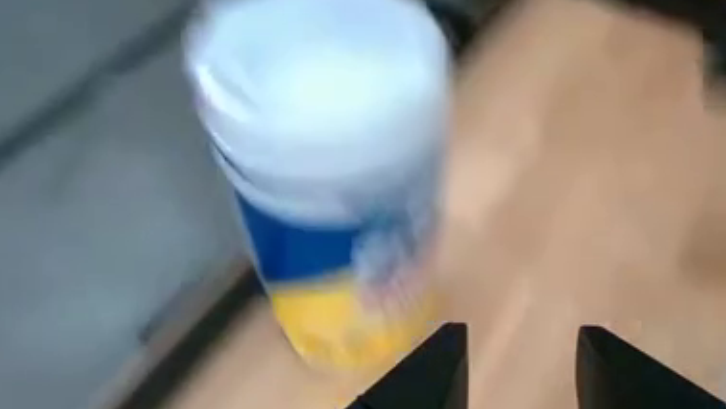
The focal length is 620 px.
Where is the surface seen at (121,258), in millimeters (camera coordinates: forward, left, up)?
(1497, 534, -125)

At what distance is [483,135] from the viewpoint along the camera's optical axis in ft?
1.717

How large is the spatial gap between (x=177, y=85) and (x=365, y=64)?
5.603 feet

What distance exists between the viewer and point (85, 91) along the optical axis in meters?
1.856

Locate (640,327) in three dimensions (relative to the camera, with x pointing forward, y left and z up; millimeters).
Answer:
(399, -190, -84)

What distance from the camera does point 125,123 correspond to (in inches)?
69.71

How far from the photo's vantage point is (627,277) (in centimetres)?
42.5

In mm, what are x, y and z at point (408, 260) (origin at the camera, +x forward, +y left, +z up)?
(312, -24, -28)

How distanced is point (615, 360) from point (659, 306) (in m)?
0.371

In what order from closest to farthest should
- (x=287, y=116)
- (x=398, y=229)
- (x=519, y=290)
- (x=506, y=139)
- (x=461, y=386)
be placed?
(x=461, y=386), (x=287, y=116), (x=398, y=229), (x=519, y=290), (x=506, y=139)

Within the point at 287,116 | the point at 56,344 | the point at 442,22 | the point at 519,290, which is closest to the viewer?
the point at 287,116

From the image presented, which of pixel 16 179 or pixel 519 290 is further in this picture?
pixel 16 179

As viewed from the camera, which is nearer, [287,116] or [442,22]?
[287,116]

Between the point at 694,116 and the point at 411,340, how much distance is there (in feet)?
1.140

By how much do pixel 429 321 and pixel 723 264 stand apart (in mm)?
229

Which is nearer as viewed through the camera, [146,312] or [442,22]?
[442,22]

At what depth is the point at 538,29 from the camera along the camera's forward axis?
0.615 m

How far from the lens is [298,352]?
0.393 m

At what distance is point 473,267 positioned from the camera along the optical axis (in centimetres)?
43.7

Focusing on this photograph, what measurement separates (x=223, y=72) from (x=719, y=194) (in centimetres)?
40.7

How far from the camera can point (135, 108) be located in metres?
1.808

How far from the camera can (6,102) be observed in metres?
1.831

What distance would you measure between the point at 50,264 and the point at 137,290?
0.697ft
